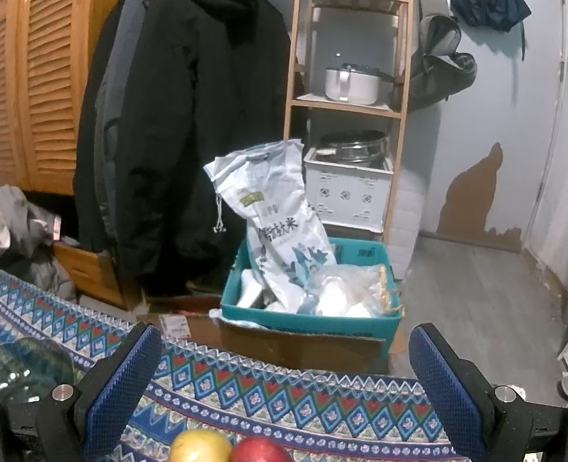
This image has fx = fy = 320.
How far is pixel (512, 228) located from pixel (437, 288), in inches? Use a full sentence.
Taking depth into account, pixel (512, 228) and pixel (437, 288) are 29.4 in apart.
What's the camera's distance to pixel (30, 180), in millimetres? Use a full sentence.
The distance from the camera to pixel (30, 180) is 851 mm.
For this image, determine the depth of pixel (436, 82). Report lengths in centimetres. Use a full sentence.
The range from the camera to pixel (436, 82) is 68.5 cm.
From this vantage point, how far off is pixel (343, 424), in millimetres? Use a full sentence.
The z-distance from the camera to pixel (343, 424) is 358 mm.
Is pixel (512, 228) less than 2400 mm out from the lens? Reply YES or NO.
YES
